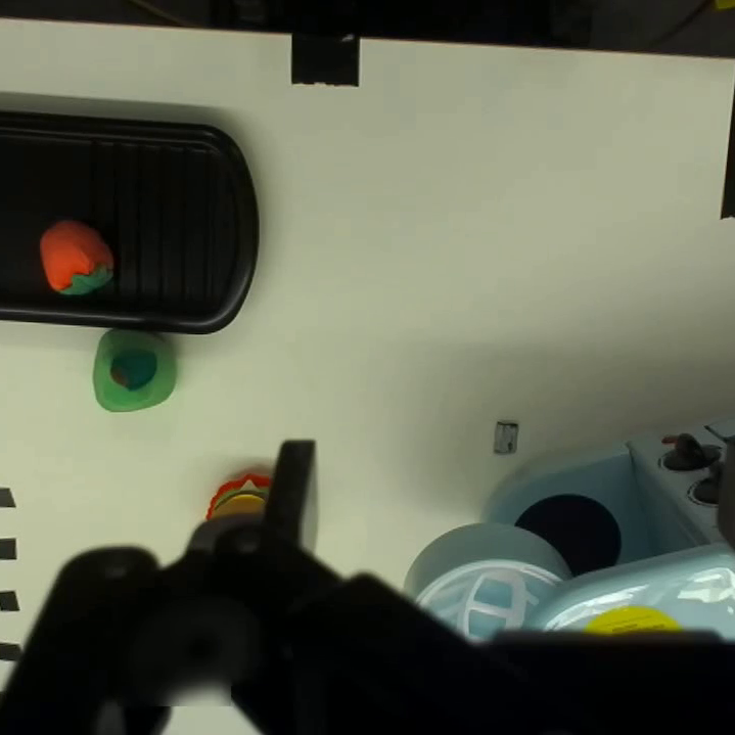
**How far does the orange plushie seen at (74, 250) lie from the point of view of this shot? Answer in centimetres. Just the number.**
54.1

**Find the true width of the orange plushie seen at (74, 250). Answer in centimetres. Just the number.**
4.7

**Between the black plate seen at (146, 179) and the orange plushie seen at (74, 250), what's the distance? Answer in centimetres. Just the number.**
7.7

